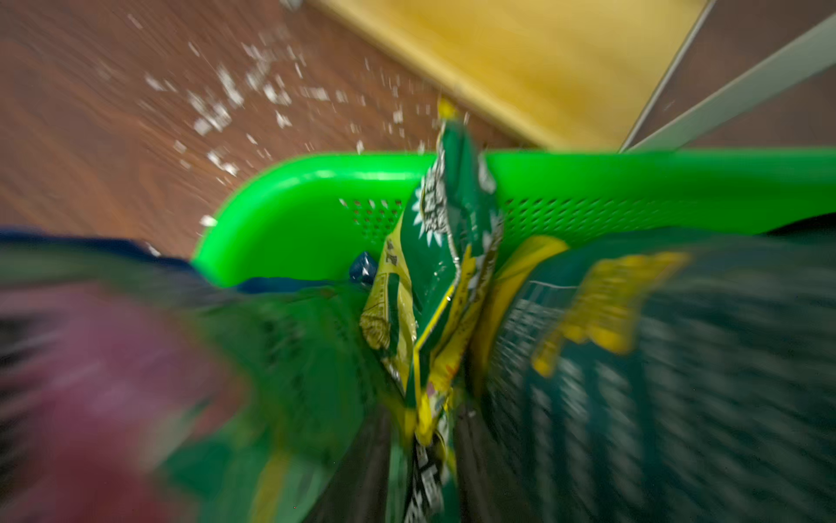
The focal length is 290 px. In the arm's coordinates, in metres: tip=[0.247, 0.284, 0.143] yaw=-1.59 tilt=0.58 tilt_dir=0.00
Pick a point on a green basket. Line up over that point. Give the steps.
Green basket: at (318, 211)
Where the gripper would land: (423, 345)
Offset right in the image ≈ -0.056 m
Offset up in the image ≈ 0.078 m
Image right, in the arm's axes = (cos(yaw), sin(yaw)) = (cos(-1.59), sin(-1.59)) = (-0.019, -1.000)
Image up, in the arm's axes = (-sin(yaw), cos(yaw)) = (1.000, -0.019)
Move = offset right · image right + offset up · image up = -0.056 · (-0.019, -1.000) + 0.078 · (1.000, -0.019) = (0.079, 0.055) m
New position = tip + move = (0.247, 0.284) + (0.079, 0.055) = (0.326, 0.339) m
Length of the move = √(0.079² + 0.055²) = 0.096 m
Lined up before moving (within 0.02 m)? 0.096 ≥ 0.02, so no
